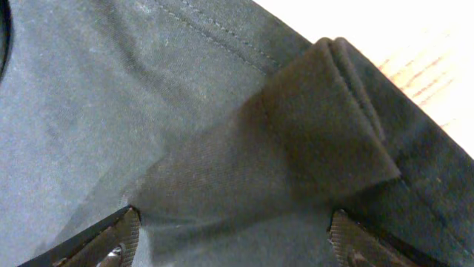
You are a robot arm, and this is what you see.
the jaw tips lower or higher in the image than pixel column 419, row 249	higher
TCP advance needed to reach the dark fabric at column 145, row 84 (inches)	1.6
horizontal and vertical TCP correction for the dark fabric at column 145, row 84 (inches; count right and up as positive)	[-1.7, 1.8]
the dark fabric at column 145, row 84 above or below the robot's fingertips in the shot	above
